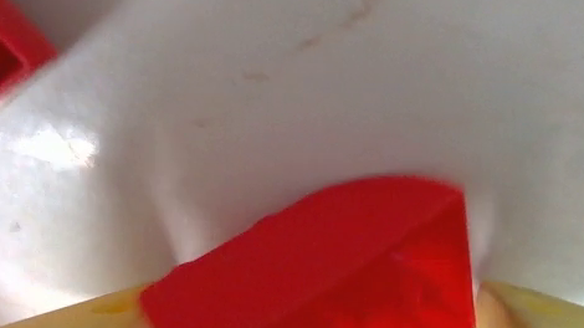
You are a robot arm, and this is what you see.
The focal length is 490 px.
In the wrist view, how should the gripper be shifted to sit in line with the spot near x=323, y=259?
Needs 0.001 m left and 0.022 m up to point at the spot near x=323, y=259.
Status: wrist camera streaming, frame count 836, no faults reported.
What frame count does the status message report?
The status message reports a frame count of 836.
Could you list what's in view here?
Two red objects, a shiny white surface, yellowish gripper tips
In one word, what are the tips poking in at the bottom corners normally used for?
Gripping
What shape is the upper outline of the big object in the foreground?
Curved, ending in a corner
